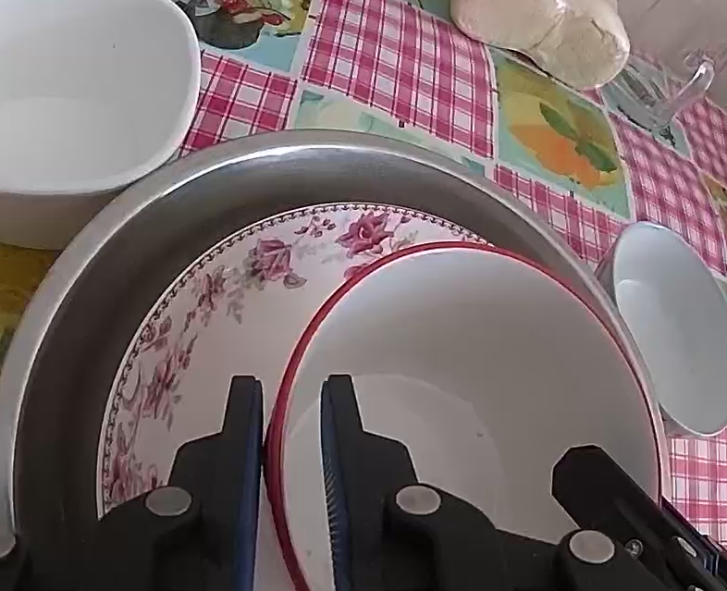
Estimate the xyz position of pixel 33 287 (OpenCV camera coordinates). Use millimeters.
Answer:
(-123, -1, 188)

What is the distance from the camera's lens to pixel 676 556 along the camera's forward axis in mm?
109

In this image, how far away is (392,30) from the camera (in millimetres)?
339

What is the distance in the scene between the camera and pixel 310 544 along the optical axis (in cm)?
15.6

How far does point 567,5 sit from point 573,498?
0.340 metres

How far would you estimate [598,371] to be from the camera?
0.159 m

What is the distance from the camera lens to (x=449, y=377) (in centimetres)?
17.3

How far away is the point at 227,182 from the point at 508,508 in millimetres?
136

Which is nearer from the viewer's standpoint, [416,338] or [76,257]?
[76,257]

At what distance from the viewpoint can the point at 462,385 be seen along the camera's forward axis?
17.4 centimetres

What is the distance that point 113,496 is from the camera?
123 millimetres

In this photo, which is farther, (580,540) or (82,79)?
(82,79)

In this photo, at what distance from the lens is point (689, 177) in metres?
0.435

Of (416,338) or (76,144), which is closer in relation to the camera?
(416,338)

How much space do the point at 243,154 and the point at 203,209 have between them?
2.5cm

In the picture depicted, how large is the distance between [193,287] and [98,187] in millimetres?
41

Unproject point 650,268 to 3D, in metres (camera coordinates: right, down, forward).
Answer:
(0.161, -0.012, 0.287)

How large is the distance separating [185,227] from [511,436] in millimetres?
119

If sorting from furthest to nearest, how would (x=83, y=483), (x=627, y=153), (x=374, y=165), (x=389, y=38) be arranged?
1. (x=627, y=153)
2. (x=389, y=38)
3. (x=374, y=165)
4. (x=83, y=483)

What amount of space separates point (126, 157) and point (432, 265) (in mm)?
150

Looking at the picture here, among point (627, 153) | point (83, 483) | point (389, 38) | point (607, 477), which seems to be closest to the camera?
point (83, 483)

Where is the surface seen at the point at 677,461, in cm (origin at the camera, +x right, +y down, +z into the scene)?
(18.9, 10.0, 29.2)

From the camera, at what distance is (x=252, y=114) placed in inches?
10.46
